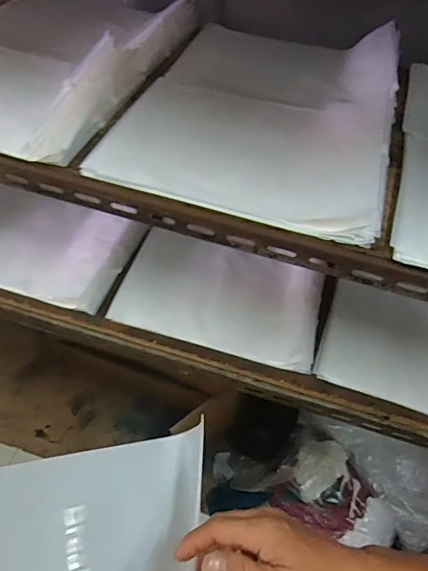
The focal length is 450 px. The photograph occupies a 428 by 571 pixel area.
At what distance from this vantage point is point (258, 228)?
529mm

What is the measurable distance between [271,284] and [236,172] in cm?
31.5

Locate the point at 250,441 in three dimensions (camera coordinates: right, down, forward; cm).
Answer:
(11.3, 48.4, 140.3)

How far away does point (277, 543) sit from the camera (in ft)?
1.125

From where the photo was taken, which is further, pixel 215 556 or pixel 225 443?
pixel 225 443

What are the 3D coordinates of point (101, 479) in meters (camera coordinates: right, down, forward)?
(-0.106, 0.184, 0.427)

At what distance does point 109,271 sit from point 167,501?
0.482m

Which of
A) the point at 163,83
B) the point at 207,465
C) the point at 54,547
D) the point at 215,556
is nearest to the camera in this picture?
the point at 215,556

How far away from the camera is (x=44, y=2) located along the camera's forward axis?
3.356 ft

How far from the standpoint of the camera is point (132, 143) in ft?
1.918

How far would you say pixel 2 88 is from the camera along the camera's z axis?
0.705 meters

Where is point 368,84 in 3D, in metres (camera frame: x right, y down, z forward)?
(0.238, -0.309, 0.696)

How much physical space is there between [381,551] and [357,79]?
678mm

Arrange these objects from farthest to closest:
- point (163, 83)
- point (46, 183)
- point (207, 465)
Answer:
1. point (207, 465)
2. point (163, 83)
3. point (46, 183)

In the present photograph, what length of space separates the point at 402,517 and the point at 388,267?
3.061ft

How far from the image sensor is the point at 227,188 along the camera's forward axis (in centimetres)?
55.2

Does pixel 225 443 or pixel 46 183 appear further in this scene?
pixel 225 443

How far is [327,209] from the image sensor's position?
513 mm

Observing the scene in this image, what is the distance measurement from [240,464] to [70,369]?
1.935 ft

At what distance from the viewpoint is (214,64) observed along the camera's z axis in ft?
2.472

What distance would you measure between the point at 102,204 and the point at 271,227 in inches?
8.46

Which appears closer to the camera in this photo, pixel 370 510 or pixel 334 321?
pixel 334 321

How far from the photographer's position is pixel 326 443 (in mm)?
1279
